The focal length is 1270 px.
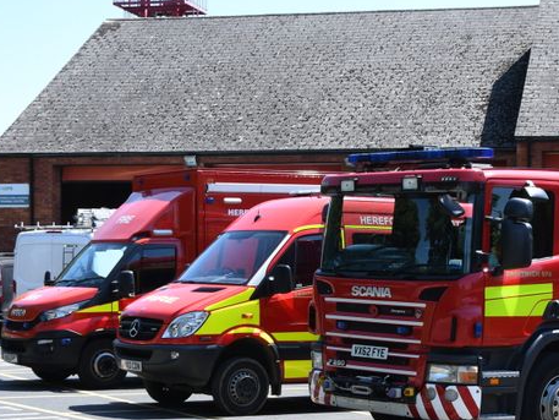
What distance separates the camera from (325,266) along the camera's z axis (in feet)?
41.3

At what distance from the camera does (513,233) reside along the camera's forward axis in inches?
434

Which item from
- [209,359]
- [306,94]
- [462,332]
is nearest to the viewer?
[462,332]

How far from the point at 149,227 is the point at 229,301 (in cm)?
380

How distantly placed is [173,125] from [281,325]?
23052 mm

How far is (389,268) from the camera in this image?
11.8m

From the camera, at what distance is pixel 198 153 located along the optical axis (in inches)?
1435

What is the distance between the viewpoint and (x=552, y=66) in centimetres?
3397

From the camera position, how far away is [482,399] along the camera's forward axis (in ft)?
36.3

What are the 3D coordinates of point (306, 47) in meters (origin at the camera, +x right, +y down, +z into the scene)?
(0.86, -5.11, 40.17)

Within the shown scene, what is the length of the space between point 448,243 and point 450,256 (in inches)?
5.3

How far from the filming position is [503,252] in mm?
11151

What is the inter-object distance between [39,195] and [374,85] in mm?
10445

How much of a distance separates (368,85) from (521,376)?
26.6 meters

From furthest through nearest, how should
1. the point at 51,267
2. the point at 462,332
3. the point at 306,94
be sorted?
1. the point at 306,94
2. the point at 51,267
3. the point at 462,332

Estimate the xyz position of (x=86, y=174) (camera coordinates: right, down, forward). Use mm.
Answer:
(-5642, -1033, 38202)

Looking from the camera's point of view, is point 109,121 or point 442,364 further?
point 109,121

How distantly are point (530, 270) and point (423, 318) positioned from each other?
110 cm

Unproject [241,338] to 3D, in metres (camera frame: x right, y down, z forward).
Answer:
(-0.44, 1.49, 14.81)

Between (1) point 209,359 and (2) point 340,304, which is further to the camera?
(1) point 209,359

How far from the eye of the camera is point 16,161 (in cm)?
3866

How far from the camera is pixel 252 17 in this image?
140 feet

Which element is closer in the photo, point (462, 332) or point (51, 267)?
point (462, 332)
